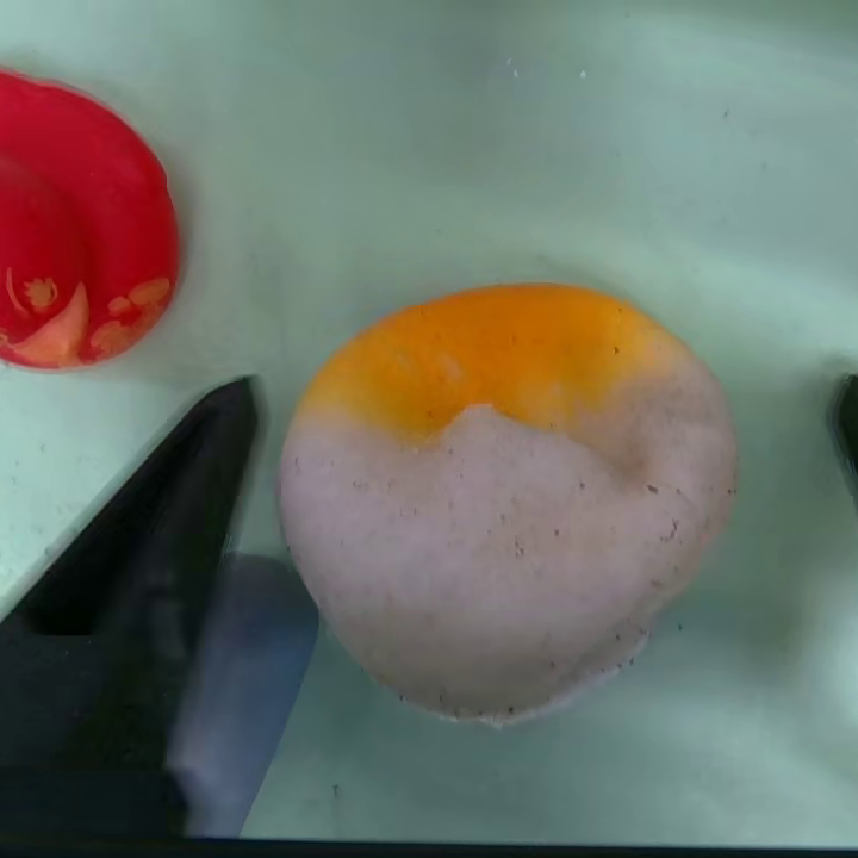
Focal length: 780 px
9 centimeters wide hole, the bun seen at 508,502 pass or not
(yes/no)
yes

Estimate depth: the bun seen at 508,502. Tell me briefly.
Looking through the camera, the bun seen at 508,502 is about 9.6 centimeters away.

